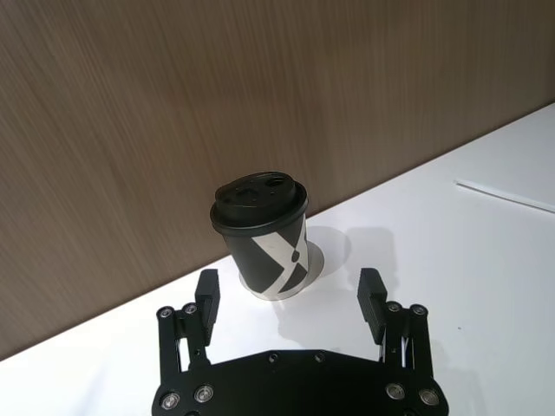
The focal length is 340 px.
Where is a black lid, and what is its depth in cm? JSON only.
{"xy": [257, 204], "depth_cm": 27.2}
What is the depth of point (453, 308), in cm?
27.0
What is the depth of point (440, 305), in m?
0.276
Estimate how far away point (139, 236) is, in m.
0.352
